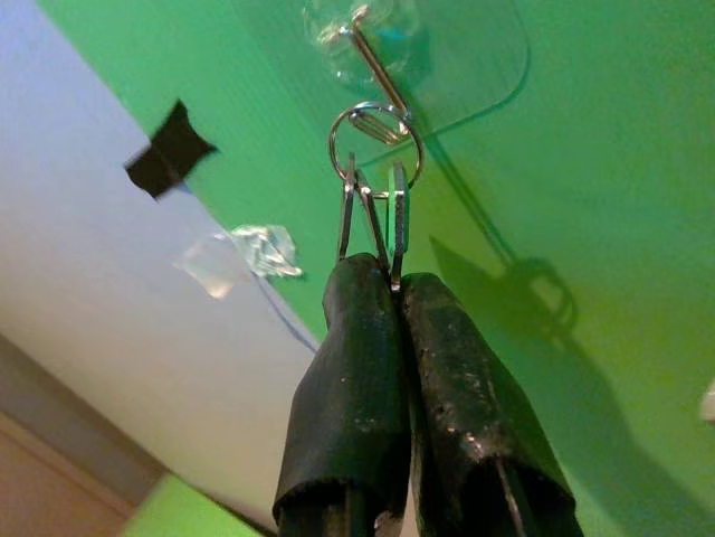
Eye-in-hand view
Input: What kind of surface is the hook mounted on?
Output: It is mounted on a flat, bright green surface.
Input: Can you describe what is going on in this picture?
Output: Two dark gripper fingers reach up to a metal ring with a few flat metal pieces on it, which is at a metal hook on a clear backing. The hook is mounted on a green surface, and the ring and gripper cast shadows on it. To the left there is a pale area, with a piece of black tape and some crumpled clear tape along the edge.
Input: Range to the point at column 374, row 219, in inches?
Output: Around 4.3 inches
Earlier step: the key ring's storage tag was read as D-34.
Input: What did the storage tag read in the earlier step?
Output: D-34
